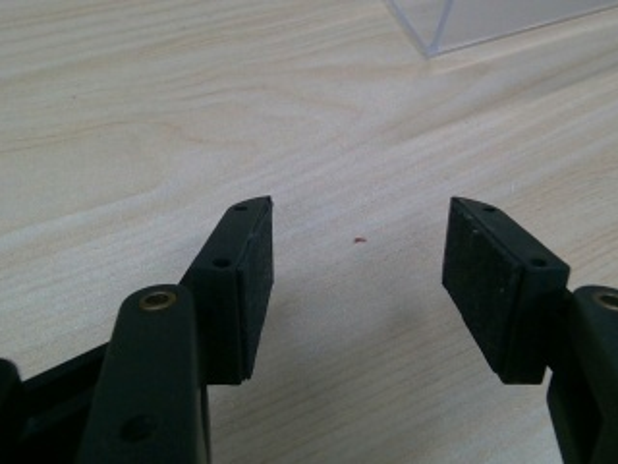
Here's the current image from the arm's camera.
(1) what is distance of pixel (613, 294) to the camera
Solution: It's 7 centimeters away.
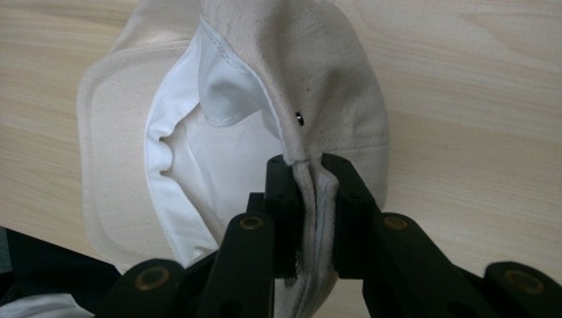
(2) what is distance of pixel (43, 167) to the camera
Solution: It's 28 centimeters away.
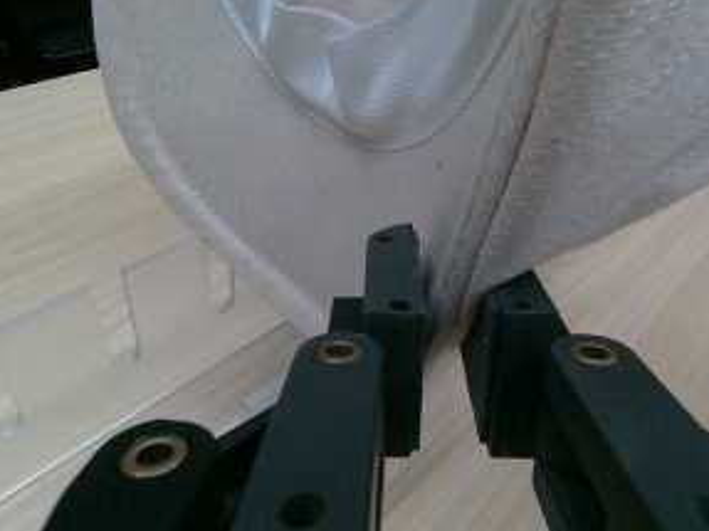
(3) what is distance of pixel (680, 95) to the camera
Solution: It's 7 centimeters away.
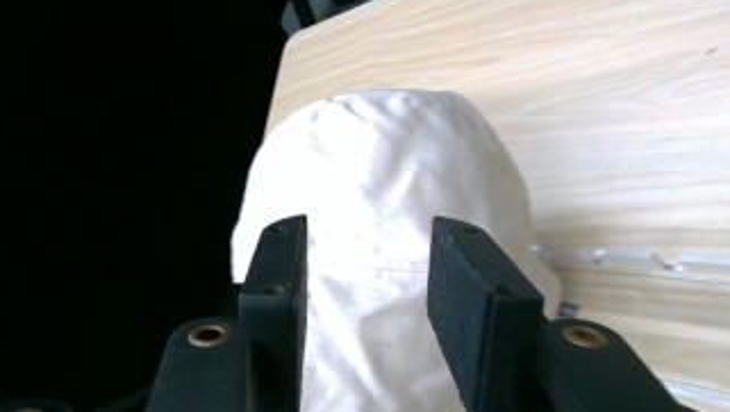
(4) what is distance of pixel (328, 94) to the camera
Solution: It's 58 centimeters away.
